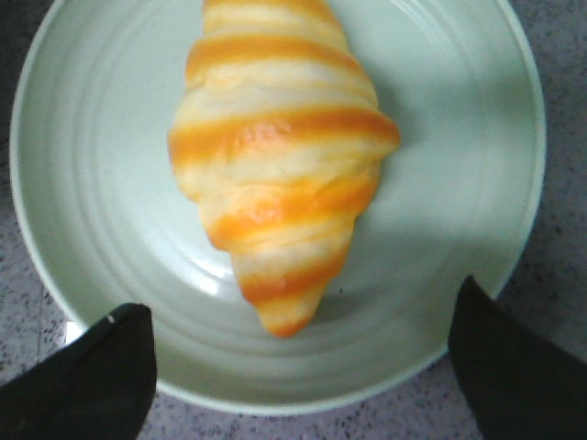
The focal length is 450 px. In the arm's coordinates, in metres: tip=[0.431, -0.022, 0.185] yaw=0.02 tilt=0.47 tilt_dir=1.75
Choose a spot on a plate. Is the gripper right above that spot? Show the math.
Plate: at (113, 234)
Going straight down, the gripper lands at: (311, 311)
Offset right in the image ≈ -0.084 m
Offset up in the image ≈ 0.032 m
Image right, in the arm's axes = (cos(yaw), sin(yaw)) = (cos(0.02), sin(0.02)) = (1.000, 0.020)
Image up, in the arm's axes = (-sin(yaw), cos(yaw)) = (-0.020, 1.000)
Move = offset right × image right + offset up × image up = -0.084 × (1.000, 0.020) + 0.032 × (-0.020, 1.000) = (-0.085, 0.030) m
New position = tip + move = (0.431, -0.022) + (-0.085, 0.030) = (0.346, 0.008) m
Length of the move = √((-0.085)² + 0.030²) = 0.090 m
Lined up (within 0.02 m)? 0.090 ≥ 0.02, so no
